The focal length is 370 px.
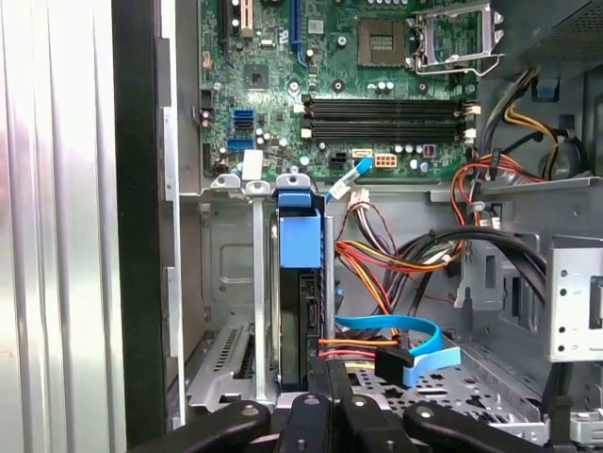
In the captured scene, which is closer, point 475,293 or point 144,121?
point 144,121

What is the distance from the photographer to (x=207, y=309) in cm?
35.1

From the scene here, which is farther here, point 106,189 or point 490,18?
point 106,189

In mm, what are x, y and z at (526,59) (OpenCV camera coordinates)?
(186, -142, 305)

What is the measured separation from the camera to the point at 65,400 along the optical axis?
14.05 inches

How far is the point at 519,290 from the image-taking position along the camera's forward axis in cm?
35.1

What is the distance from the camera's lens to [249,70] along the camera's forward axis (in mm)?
330

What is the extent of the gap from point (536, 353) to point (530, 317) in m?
0.09

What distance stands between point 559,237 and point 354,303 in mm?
178

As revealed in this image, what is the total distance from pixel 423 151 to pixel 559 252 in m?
0.16

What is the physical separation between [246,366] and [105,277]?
0.608 feet

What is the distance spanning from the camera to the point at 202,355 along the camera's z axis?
284 millimetres

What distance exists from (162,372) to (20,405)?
28.6 cm

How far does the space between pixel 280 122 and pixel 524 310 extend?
285mm

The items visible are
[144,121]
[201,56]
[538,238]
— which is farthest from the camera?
[201,56]

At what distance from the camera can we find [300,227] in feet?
0.64

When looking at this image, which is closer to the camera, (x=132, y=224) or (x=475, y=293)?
(x=132, y=224)

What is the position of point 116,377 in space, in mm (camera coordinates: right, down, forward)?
(-180, 141, 359)

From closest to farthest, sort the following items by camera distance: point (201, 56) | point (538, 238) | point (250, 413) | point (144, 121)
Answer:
point (250, 413)
point (144, 121)
point (538, 238)
point (201, 56)

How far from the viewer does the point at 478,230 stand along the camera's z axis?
0.28 metres

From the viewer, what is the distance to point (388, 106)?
33.1 cm

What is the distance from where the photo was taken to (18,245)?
347 mm

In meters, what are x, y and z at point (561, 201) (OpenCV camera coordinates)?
(0.166, -0.019, 0.236)
